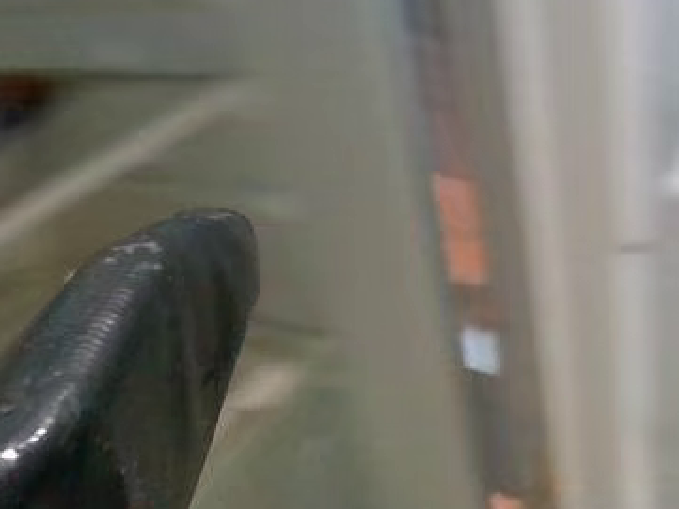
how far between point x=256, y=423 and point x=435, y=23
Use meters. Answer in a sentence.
The real-world distance between point x=256, y=423 and point x=435, y=23 is approximately 0.230 meters.
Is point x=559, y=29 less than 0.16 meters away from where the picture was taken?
no
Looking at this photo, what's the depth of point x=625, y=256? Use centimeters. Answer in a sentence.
The distance from the camera to point x=625, y=256 is 32.2 centimeters.
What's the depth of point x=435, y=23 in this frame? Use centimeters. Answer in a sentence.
The depth of point x=435, y=23 is 33.4 centimeters.
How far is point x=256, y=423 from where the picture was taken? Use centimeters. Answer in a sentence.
The range from the camera to point x=256, y=423 is 42.3 centimeters.
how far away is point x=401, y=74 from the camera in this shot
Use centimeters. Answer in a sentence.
The distance from the camera to point x=401, y=74 is 36.1 centimeters.
